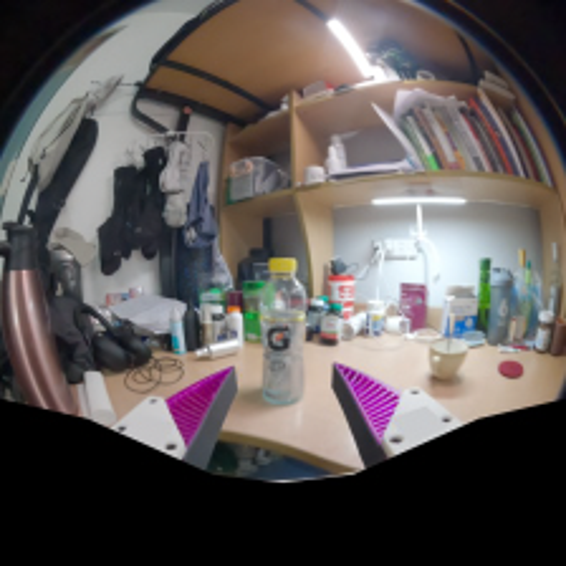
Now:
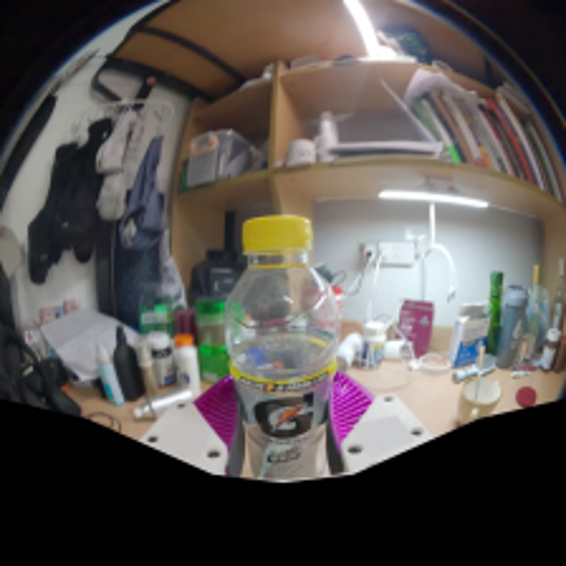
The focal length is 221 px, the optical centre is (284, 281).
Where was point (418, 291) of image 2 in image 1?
[422, 279]
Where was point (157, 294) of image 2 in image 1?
[212, 281]
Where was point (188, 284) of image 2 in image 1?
[235, 274]
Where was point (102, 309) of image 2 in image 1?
[164, 293]
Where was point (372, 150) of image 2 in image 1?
[356, 173]
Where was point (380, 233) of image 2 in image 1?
[388, 231]
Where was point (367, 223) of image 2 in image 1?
[377, 224]
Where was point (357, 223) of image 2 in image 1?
[369, 224]
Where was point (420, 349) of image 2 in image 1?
[417, 325]
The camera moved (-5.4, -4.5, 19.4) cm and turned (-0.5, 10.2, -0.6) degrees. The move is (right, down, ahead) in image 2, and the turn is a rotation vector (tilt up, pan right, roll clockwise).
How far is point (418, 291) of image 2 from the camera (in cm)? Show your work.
Match in image 1: (422, 279)
Lens distortion: too large to triangulate
Depth by eye: about 67.5 cm
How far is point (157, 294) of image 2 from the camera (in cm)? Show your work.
Match in image 1: (212, 281)
Lens distortion: too large to triangulate
Depth by eye: about 55.8 cm
